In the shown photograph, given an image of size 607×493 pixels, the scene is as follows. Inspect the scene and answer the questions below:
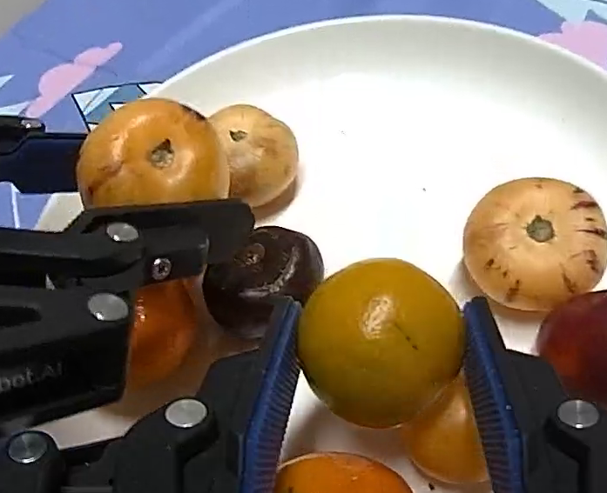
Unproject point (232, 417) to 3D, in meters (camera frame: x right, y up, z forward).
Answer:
(-0.012, -0.028, 0.083)

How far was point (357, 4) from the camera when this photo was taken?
32.7 centimetres

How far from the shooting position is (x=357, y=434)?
157 millimetres

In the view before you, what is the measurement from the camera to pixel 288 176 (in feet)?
0.674

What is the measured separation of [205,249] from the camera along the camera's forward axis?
0.128m

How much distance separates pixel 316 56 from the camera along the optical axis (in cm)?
24.6

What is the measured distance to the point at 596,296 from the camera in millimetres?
128

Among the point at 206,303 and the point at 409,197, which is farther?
the point at 409,197

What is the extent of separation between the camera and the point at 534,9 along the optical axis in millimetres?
289

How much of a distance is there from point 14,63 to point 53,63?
0.148ft

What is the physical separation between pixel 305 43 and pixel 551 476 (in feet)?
0.739

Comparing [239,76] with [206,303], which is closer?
[206,303]

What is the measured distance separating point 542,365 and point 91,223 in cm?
9.6

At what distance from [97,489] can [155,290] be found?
0.094 metres

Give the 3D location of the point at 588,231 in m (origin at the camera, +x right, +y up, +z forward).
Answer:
(0.084, 0.003, 0.143)

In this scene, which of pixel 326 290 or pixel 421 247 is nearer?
pixel 326 290

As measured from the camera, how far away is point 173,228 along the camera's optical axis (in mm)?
128
